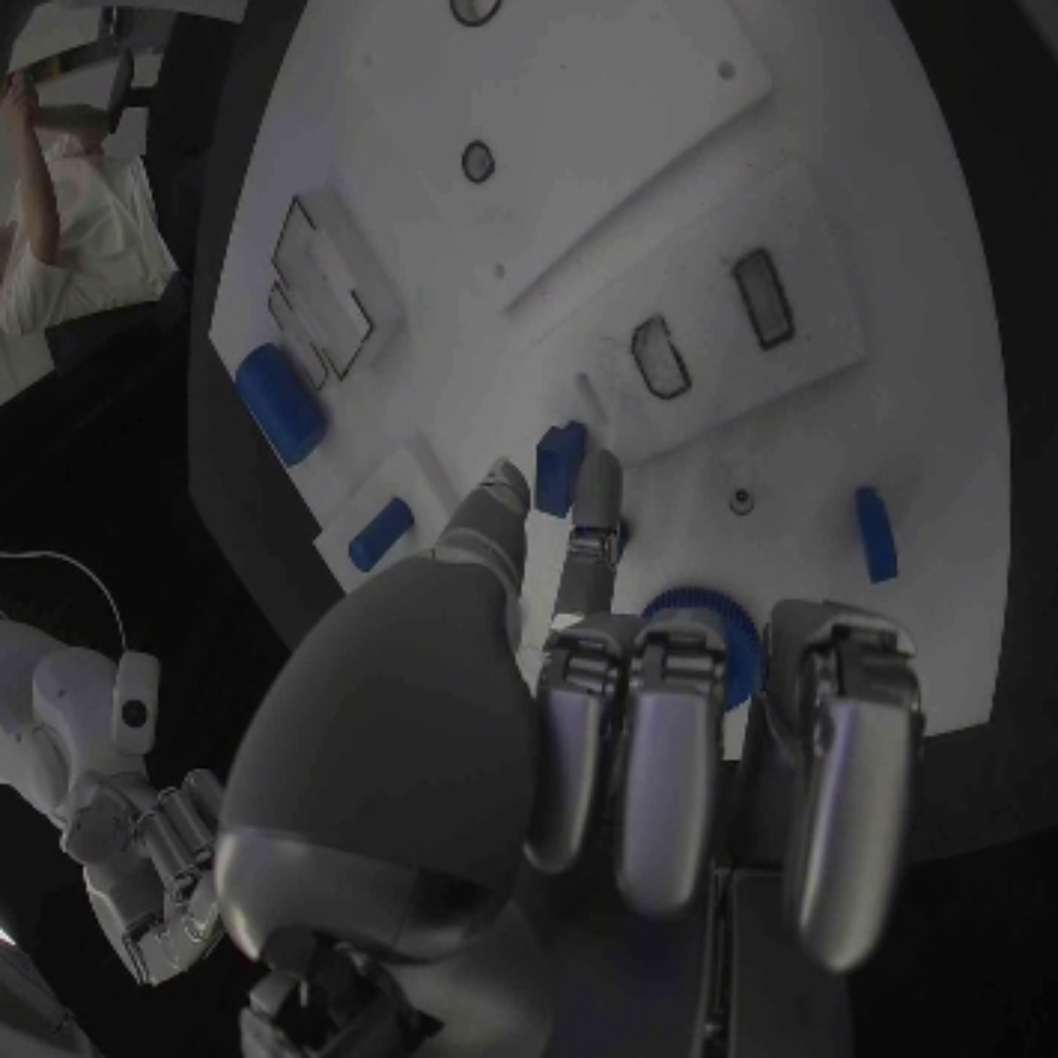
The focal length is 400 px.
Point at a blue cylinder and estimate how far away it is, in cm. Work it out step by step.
Pixel: (269, 385)
Edge pixels: (249, 354), (311, 449)
Apparent span = sqrt((311 - 249)**2 + (449 - 354)**2) = 113 px
True span ~ 6.3 cm
Depth = focal length * true span / apparent span = 400 * 6.3 / 113 = 22.3 cm
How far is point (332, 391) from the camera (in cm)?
21.9
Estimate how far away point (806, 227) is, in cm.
7.7
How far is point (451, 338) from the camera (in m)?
0.16
